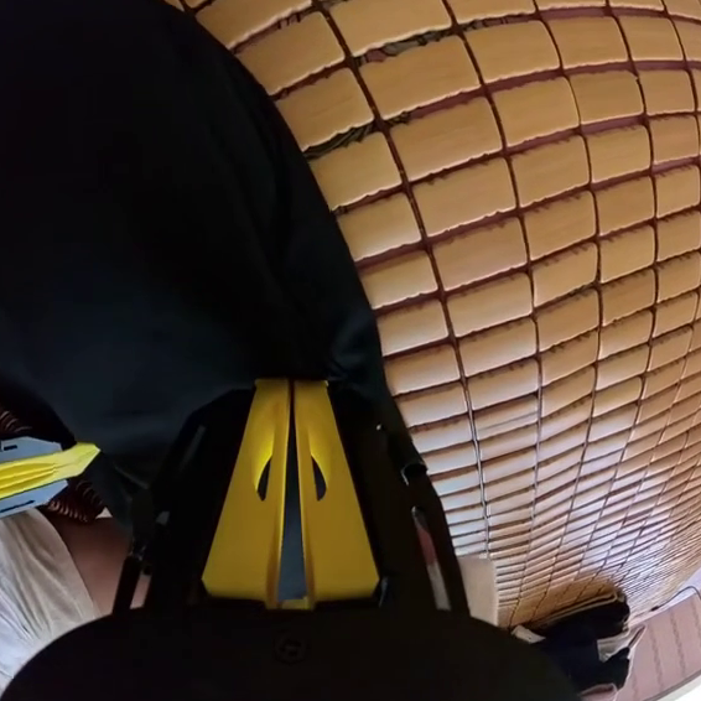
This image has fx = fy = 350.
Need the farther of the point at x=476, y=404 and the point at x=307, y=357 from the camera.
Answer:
the point at x=476, y=404
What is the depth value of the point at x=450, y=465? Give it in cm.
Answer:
23.8 centimetres
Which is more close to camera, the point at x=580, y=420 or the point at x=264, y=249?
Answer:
the point at x=264, y=249
